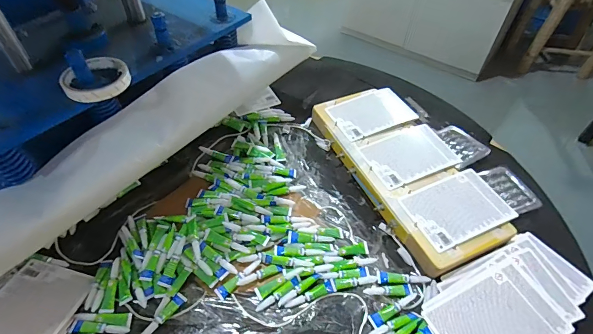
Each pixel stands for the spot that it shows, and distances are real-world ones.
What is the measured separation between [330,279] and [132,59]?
0.475 meters

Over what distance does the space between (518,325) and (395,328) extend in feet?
0.555

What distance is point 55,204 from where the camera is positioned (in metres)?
0.433

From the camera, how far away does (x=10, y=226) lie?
409mm

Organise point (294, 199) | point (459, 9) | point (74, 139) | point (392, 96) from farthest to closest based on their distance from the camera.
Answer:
point (459, 9)
point (392, 96)
point (294, 199)
point (74, 139)

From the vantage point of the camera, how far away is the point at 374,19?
7.991ft

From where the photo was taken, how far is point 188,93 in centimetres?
54.5

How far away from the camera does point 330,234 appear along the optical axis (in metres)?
0.595

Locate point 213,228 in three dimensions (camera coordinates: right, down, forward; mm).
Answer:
(-140, 105, 574)

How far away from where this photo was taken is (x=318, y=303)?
526 millimetres

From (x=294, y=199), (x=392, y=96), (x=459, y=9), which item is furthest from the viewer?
(x=459, y=9)

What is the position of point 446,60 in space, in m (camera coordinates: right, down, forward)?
(0.967, -0.683, 2.327)

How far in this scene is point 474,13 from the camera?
2084 millimetres

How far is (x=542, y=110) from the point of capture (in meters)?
2.109

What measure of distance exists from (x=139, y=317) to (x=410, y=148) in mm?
559

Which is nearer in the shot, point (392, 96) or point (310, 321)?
point (310, 321)

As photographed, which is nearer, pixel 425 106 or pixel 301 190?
pixel 301 190

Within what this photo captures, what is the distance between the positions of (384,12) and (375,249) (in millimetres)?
2175

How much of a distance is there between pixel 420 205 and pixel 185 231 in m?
0.405

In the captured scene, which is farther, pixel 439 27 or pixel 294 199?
pixel 439 27

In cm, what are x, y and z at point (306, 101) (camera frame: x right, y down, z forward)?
(2.1, -15.5, 84.1)

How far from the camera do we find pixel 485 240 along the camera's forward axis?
57.0cm

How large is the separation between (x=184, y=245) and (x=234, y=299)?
0.119 metres
